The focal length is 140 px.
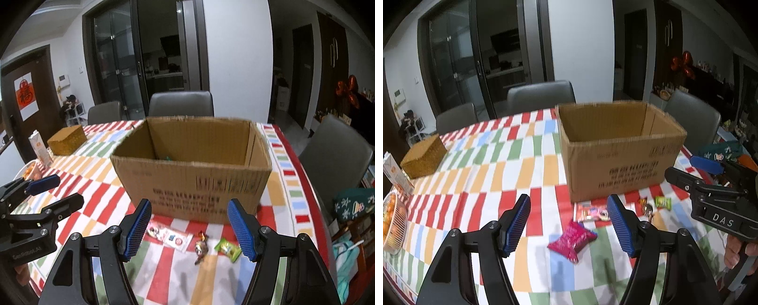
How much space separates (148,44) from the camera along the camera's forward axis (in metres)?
2.627

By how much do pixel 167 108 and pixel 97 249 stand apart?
800 millimetres

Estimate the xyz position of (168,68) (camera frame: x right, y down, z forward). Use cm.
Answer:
(-54.9, -235.4, 311.5)

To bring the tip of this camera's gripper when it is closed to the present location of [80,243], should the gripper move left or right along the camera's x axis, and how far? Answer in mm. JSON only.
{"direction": "left", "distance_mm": 66}

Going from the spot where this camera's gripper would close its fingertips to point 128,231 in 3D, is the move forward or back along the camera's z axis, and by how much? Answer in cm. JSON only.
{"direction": "back", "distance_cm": 5.3}

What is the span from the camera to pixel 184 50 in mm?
1230

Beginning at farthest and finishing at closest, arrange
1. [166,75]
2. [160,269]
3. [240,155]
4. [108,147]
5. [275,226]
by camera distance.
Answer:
[166,75] > [108,147] > [240,155] > [275,226] > [160,269]

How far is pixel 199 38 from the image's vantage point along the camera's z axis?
36.73 inches

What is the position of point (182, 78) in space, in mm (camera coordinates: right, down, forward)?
(-170, -1956, 2984)

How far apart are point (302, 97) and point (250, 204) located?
3.089 m

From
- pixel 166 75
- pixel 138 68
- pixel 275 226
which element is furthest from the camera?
pixel 166 75

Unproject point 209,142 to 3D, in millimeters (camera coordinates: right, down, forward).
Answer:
(42, -40, 312)

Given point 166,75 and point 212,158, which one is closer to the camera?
point 212,158

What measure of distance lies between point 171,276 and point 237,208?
0.190 metres

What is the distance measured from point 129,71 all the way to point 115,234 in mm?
1831

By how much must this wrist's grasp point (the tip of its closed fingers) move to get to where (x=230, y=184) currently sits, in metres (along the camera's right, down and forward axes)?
(0.050, -0.007, 0.047)

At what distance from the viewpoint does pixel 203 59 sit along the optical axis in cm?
106.1

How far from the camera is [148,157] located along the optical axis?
333mm

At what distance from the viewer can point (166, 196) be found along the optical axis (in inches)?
8.84

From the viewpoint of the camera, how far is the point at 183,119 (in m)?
0.291

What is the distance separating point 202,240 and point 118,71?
1.915 m

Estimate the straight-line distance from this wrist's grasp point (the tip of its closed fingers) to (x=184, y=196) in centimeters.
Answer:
8.4

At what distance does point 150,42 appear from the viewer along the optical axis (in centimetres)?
259.9

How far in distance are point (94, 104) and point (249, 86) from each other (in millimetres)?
1961

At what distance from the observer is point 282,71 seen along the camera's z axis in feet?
7.991

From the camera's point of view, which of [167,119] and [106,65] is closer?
[167,119]
